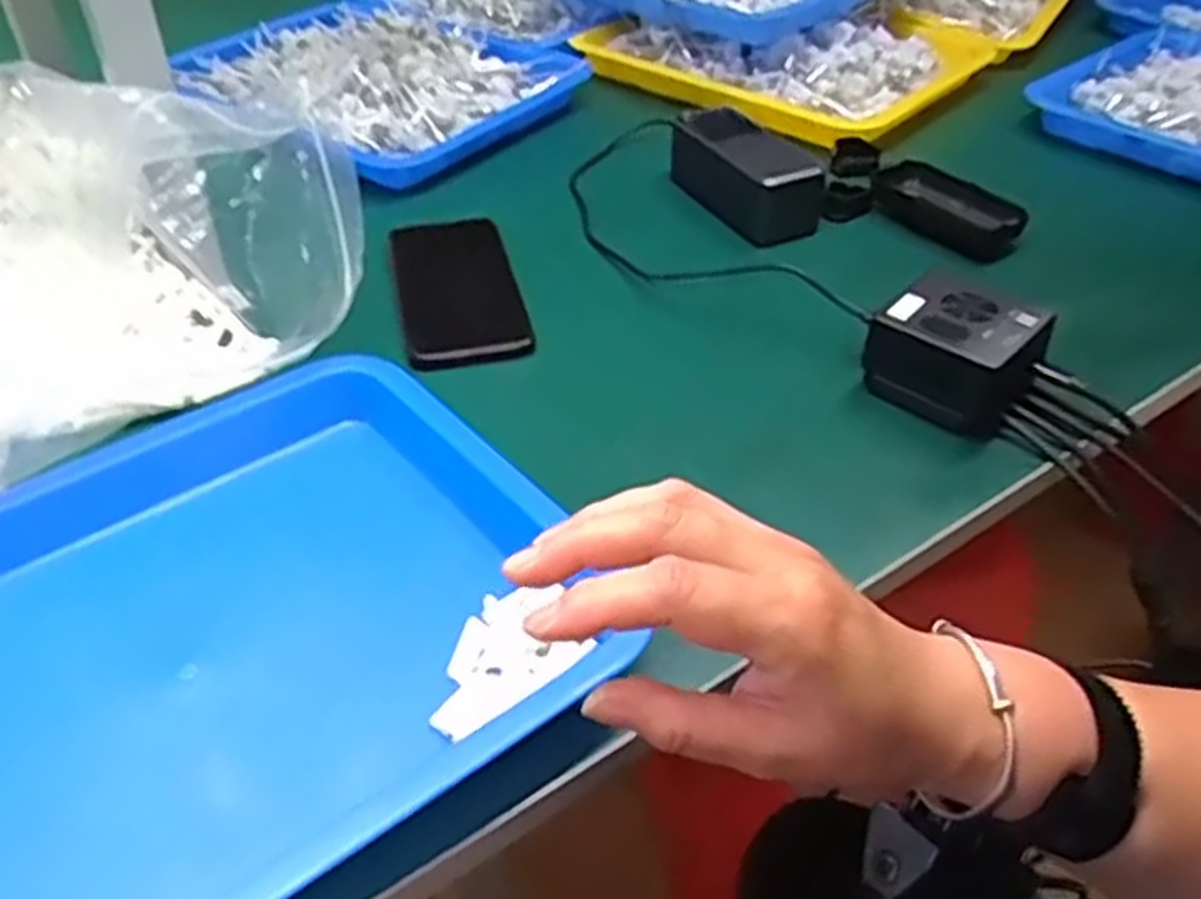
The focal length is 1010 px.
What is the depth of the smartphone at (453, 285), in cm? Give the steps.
Opposite edges: (449, 222), (473, 364)
Physical span parallel to the image plane ≈ 9.5 cm
Span in pixels = √((473 − 449)² + (364 − 222)²) = 144 px
Distance from the camera = focal length × physical span ÷ span in pixels = 1010 × 9.5 ÷ 144 = 66.6 cm
